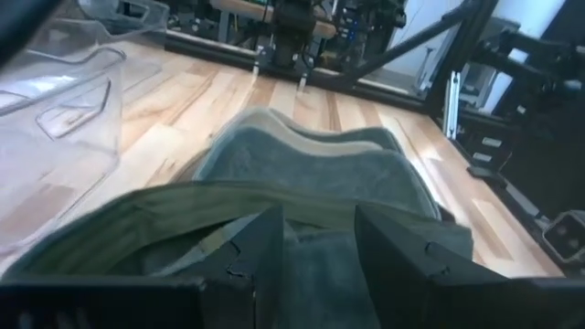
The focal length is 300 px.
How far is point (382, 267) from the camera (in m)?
0.081
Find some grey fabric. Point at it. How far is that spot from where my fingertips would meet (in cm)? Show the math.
Where the fingertips would meet: at (321, 219), depth ~ 11.0 cm
Grey fabric: at (375, 176), depth ~ 26.1 cm
Forward = object depth - fingertip depth = 26.1 - 11.0 = 15.1 cm
Right of the fingertips ~ 6.1 cm
Down from the fingertips ~ -1.1 cm
Total distance = sqrt(forward**2 + right**2 + down**2) = sqrt(15.1**2 + 6.1**2 + (-1.1)**2) = 16.3 cm
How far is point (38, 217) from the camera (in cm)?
22.7
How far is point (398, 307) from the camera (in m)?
0.073
